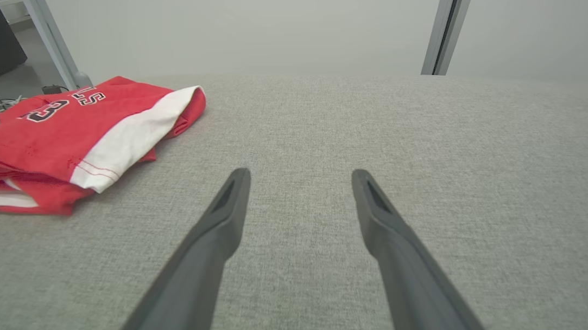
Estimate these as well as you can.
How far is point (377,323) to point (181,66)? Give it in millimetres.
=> 800 millimetres.
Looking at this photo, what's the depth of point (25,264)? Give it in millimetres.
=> 174 millimetres.
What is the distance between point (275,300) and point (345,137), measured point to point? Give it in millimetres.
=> 153 millimetres.
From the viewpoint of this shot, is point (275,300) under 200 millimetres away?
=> Yes.
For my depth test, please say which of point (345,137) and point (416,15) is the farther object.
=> Point (416,15).
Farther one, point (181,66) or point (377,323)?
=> Point (181,66).
